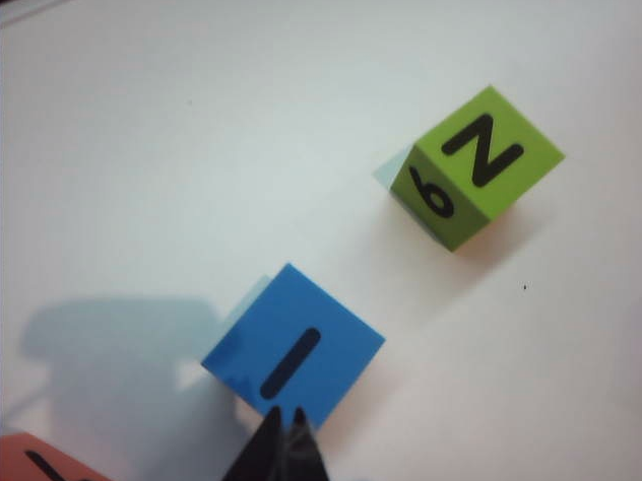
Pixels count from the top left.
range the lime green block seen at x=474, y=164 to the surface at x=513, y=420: 12.3cm
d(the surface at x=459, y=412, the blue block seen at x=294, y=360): 9.6cm
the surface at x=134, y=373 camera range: 21.4cm
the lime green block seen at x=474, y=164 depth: 20.3cm
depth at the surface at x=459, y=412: 21.9cm
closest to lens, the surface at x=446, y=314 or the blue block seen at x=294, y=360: the blue block seen at x=294, y=360
